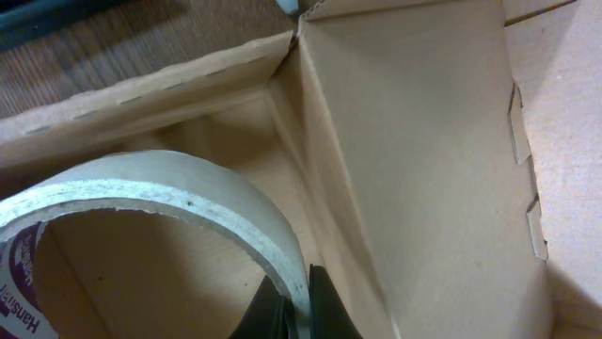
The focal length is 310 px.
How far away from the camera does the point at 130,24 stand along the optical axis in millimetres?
157

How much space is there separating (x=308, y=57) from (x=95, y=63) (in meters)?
0.14

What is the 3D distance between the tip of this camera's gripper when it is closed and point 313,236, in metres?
0.09

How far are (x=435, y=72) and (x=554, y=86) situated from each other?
89mm

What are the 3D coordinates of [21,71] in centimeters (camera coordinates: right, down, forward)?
(-13.8, -4.8, 15.1)

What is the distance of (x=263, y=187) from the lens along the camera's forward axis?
177mm

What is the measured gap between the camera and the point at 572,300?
0.575 ft

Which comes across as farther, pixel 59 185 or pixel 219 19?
pixel 219 19

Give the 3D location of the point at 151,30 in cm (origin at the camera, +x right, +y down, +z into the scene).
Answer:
(-7.7, -7.2, 15.9)

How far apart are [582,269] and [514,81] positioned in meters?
0.12

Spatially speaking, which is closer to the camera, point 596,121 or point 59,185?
point 59,185

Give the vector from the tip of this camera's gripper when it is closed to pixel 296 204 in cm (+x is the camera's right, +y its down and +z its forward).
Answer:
(-0.1, -1.3, 8.8)

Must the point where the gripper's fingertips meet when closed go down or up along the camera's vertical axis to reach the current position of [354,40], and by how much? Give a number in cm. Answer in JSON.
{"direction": "up", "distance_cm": 7.1}

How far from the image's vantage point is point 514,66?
14.7cm

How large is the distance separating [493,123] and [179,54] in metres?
0.16

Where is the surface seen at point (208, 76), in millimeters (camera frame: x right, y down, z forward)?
(-23, -23, 78)

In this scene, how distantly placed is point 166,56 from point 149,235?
0.10 meters

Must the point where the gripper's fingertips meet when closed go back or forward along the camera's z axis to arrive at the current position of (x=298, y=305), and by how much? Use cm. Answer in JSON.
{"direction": "back", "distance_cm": 1.7}

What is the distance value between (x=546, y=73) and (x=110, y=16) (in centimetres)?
22.0

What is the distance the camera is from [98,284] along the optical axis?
6.46 inches

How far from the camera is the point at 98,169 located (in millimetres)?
71

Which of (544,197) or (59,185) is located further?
(544,197)

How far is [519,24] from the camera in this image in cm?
14.3

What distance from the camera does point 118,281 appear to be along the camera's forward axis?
0.544 feet

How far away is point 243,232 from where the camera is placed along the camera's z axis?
71 mm
